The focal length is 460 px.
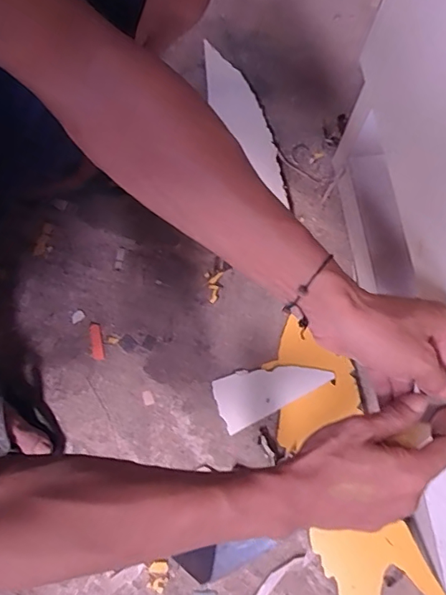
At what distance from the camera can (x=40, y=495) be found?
12.60 inches

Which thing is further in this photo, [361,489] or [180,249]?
[180,249]

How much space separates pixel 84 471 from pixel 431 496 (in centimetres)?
42.6

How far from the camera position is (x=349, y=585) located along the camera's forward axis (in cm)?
55.1

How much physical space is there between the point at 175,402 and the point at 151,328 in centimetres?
11.1

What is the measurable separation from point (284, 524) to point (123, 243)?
18.81 inches

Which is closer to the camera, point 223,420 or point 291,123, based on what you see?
point 223,420

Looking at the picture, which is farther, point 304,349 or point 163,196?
point 304,349

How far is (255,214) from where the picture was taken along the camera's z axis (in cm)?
32.4

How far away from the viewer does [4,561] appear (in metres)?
0.30

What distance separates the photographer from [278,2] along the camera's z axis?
831 millimetres

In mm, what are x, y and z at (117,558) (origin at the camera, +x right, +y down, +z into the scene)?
(-72, 178, 315)

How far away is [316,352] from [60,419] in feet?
1.20

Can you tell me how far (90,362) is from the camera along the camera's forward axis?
2.130ft

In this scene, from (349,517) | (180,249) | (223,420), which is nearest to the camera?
(349,517)

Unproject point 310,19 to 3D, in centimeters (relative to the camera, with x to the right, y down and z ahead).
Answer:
(15.6, -49.5, 82.4)

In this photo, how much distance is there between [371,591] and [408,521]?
91 millimetres

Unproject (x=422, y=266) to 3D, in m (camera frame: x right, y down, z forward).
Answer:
(0.192, -0.030, 0.445)

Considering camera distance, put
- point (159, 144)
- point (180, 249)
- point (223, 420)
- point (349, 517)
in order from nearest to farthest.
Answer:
1. point (159, 144)
2. point (349, 517)
3. point (223, 420)
4. point (180, 249)

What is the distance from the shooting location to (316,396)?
24.94 inches

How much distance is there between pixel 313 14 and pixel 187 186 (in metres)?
0.68

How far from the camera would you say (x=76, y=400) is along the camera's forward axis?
0.64 metres

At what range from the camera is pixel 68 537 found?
30.9 centimetres
